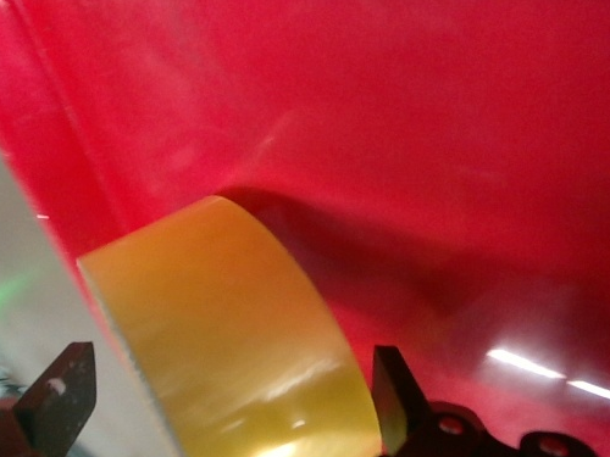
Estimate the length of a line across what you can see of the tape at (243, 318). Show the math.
Actual size ≈ 5.1 cm
Edge pixels: (155, 401), (326, 307)
Apparent size = sqrt((326 - 155)^2 + (401 - 307)^2) = 195 px
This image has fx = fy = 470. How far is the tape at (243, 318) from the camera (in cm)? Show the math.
Distance from the camera = focal length * actual size / apparent size = 470 * 5.1 / 195 = 12.3 cm
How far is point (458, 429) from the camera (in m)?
0.102
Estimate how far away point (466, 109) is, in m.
0.103
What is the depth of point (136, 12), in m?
0.155
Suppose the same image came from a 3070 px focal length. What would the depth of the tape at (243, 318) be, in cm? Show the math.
Distance from the camera = focal length * actual size / apparent size = 3070 * 5.1 / 195 = 80.3 cm
